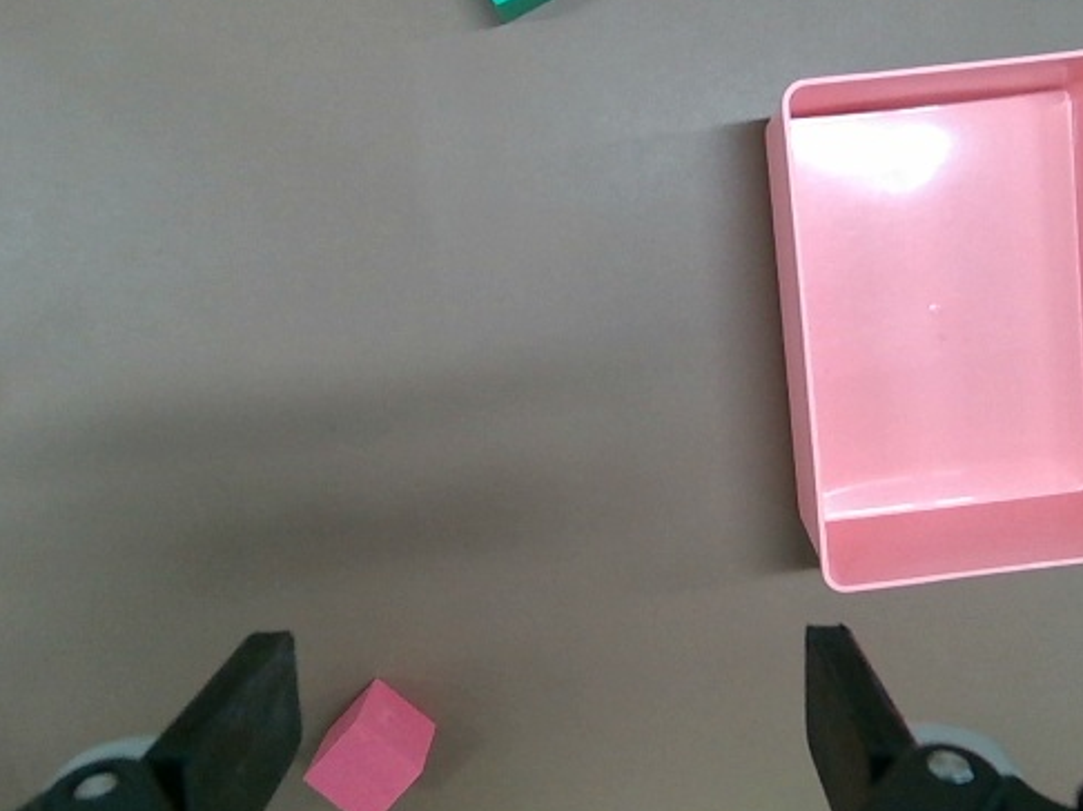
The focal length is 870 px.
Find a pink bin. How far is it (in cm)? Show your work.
Pixel: (977, 217)
Edge pixels: (968, 66), (1013, 570)
Apparent span = √((1013 - 968)² + (570 - 66)²) = 506 px
Real span ≈ 32.5 cm
Distance = focal length × real span / apparent span = 870 × 32.5 / 506 = 55.9 cm
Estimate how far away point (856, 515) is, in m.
0.645
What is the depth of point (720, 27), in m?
0.603
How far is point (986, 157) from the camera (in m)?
0.616
